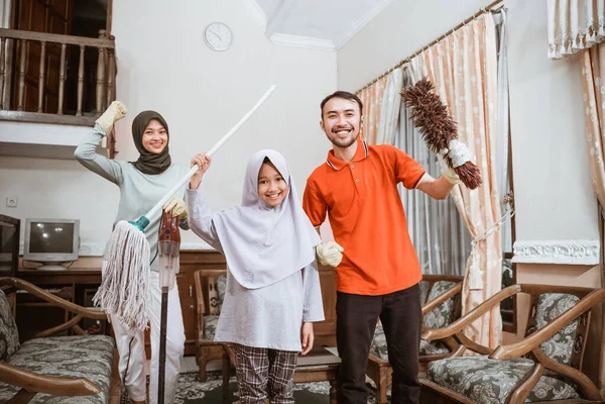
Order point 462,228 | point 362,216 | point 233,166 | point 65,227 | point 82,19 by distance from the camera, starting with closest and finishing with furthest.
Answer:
point 362,216, point 462,228, point 65,227, point 233,166, point 82,19

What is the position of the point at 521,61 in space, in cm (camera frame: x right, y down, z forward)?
(118, -76, 263)

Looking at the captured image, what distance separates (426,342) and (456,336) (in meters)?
0.21

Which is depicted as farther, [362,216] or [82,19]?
[82,19]

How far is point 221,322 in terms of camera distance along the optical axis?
1.72 meters

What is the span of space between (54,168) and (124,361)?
2.70 metres

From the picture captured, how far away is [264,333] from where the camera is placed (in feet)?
5.36

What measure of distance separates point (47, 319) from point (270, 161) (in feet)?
9.99

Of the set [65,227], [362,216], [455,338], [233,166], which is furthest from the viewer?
[233,166]

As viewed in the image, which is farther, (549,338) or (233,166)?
(233,166)

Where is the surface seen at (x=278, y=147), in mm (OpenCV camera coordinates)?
(-238, -542, 4918)

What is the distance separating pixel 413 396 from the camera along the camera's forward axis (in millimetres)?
1771

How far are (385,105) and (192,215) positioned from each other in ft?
8.98

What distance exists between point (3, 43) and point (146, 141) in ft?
7.50

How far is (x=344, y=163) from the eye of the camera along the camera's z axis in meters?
1.89

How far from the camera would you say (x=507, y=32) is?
2.75 meters

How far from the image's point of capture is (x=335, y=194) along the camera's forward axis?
188 cm

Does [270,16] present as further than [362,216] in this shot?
Yes

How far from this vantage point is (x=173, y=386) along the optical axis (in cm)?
213

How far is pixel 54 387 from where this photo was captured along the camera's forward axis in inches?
49.6

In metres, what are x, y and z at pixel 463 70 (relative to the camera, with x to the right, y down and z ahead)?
(1.00, -0.82, 3.05)

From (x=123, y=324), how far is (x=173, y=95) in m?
3.08

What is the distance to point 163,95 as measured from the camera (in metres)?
4.62
